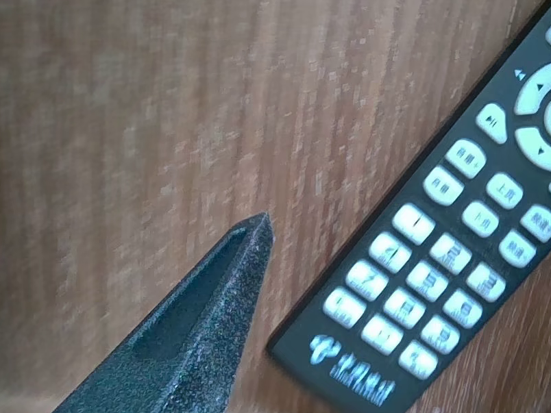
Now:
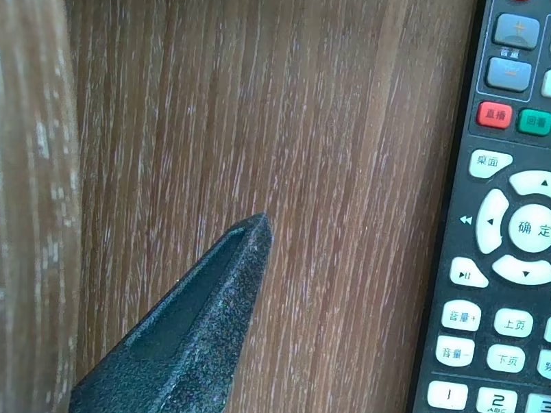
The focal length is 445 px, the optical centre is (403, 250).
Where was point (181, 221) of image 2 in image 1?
[55, 54]
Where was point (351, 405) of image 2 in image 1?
hidden
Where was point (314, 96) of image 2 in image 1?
out of view
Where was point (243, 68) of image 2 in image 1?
out of view
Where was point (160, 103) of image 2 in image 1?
out of view
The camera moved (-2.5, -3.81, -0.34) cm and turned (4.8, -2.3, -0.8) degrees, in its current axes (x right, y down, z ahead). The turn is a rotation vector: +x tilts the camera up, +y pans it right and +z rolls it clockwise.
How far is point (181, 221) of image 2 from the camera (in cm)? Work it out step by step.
Same point in image 1: (55, 54)
Lens distortion: small
With the camera's turn undone = (55, 54) rotated by (-4.8, 2.3, 0.8) degrees = (96, 98)
Shift in y = 98 − 221 = -123 px
Pixels from centre = 98 − 250 = -152 px
Depth = (focal length × move down − pixels from centre × move ahead) / shift = (445 × (-3.81) − (-152) × (-0.34)) / (-123) = (-1695.45 − 51.68) / (-123) = -1747.13 / (-123) = 14.2 cm
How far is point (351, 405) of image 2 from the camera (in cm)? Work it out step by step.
Same point in image 1: hidden, so can't triangulate
Depth ≈ 15.0 cm
